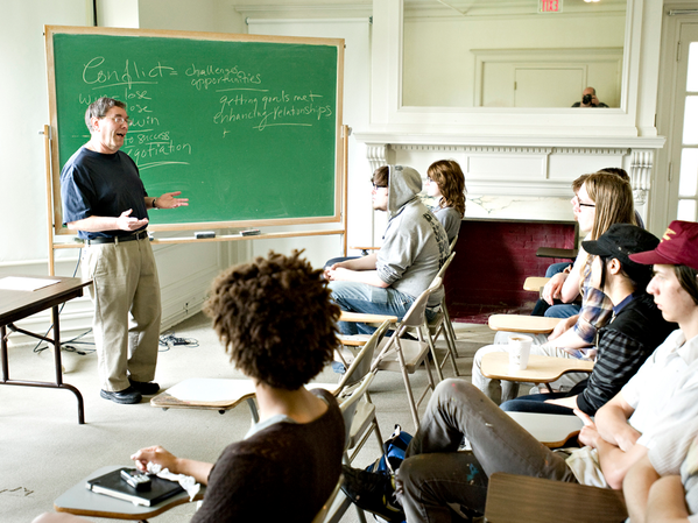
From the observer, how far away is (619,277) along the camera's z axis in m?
2.00

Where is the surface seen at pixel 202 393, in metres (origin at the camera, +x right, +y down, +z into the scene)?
(-0.43, 0.39, 1.94)

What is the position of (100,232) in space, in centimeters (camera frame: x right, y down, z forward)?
(-121, -14, 322)

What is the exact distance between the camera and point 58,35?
12.1ft

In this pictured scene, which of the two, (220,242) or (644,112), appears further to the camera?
(220,242)

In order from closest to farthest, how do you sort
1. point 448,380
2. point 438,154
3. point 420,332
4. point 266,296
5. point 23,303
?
point 266,296, point 448,380, point 23,303, point 420,332, point 438,154

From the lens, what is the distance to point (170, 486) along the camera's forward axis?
1405 millimetres

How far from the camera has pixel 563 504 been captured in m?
1.30

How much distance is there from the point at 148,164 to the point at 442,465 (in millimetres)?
3017

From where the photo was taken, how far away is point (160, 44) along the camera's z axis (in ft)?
13.2

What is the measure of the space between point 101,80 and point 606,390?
3286 millimetres

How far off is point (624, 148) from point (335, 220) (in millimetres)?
2215

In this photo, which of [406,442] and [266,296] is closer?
[266,296]

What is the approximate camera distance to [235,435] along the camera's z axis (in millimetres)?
2936

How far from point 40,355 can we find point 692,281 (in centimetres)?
380

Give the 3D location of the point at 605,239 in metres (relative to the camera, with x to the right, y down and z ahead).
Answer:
(0.82, -0.07, 2.05)

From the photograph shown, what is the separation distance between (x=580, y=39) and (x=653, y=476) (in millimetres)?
4514

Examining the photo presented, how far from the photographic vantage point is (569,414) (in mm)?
2031

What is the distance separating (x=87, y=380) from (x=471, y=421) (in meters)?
2.71

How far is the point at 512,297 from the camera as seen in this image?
547cm

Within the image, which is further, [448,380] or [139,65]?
[139,65]

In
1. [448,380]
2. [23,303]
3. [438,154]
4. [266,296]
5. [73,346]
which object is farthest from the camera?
[438,154]

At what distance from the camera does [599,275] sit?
82.6 inches
